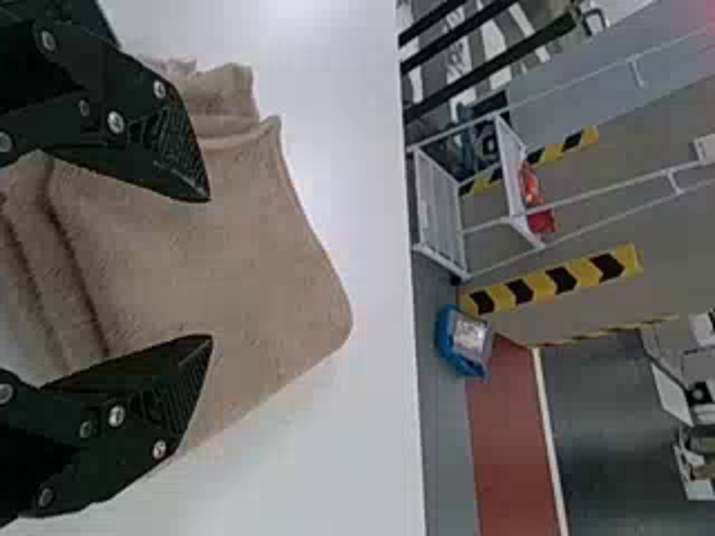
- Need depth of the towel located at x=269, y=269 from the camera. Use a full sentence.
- The range from the camera to the towel located at x=269, y=269 is 33 centimeters.
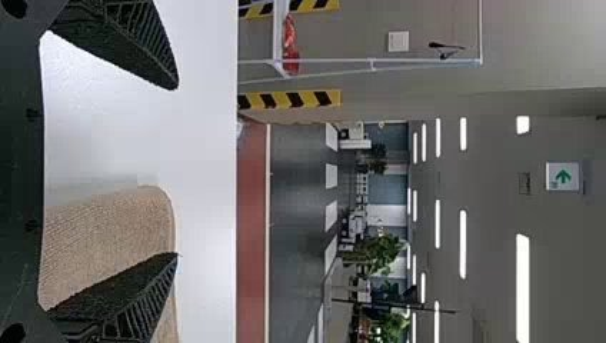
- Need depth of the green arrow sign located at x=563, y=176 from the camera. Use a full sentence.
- The range from the camera to the green arrow sign located at x=563, y=176 is 250 centimeters.
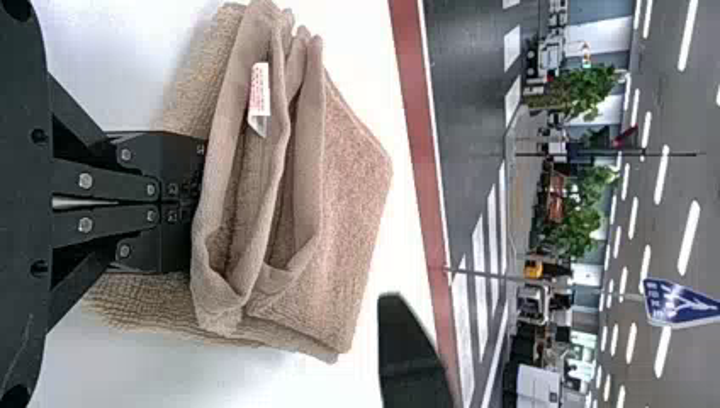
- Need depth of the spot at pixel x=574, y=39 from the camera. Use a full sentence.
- The range from the camera to the spot at pixel x=574, y=39 is 745 centimeters.
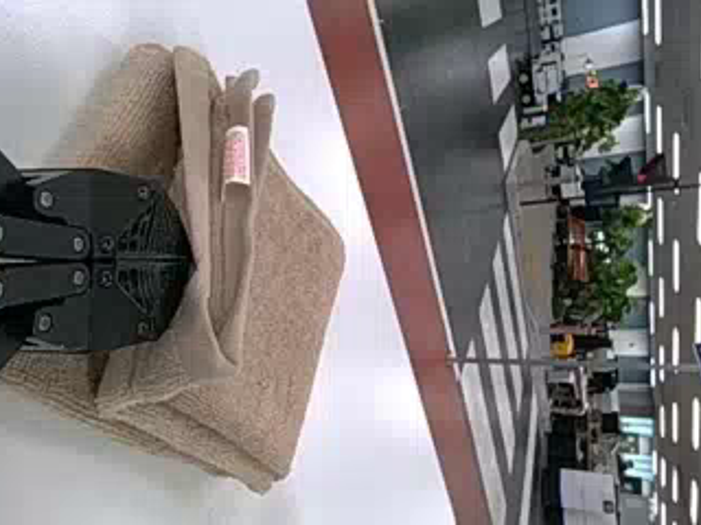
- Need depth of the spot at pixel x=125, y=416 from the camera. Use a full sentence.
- The range from the camera to the spot at pixel x=125, y=416 is 22 centimeters.
